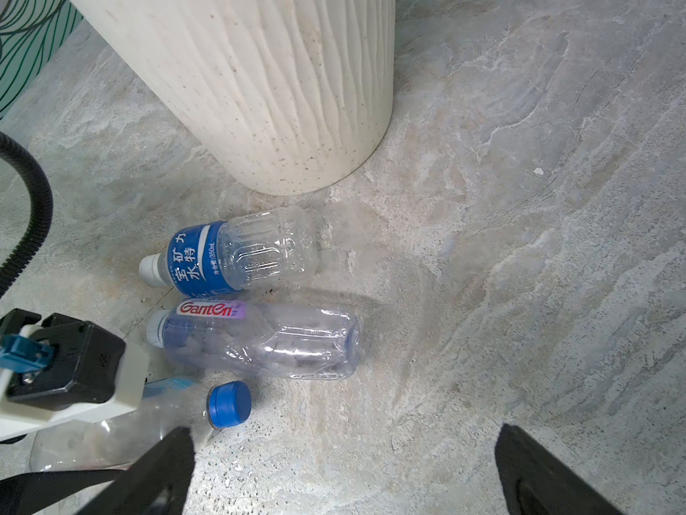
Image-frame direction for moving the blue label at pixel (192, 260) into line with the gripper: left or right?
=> right
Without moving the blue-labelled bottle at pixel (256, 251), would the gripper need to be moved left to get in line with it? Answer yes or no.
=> yes
